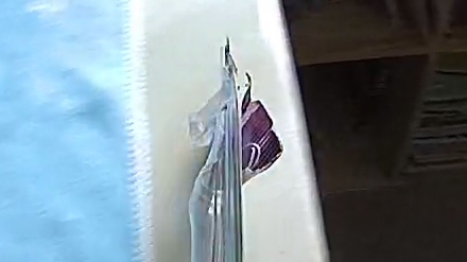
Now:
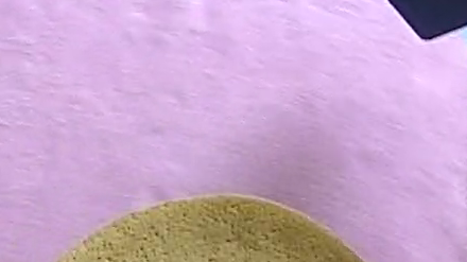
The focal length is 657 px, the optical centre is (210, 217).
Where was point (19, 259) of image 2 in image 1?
out of view
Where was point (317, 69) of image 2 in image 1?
out of view
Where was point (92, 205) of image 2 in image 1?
out of view
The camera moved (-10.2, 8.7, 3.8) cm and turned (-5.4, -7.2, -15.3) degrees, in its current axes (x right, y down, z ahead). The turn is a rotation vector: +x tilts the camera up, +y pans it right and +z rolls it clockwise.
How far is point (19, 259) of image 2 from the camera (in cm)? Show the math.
In image 1: out of view, so can't triangulate
Depth by eye ≈ 20.0 cm
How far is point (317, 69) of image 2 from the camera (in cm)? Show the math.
In image 1: out of view, so can't triangulate
Depth by eye ≈ 21.4 cm
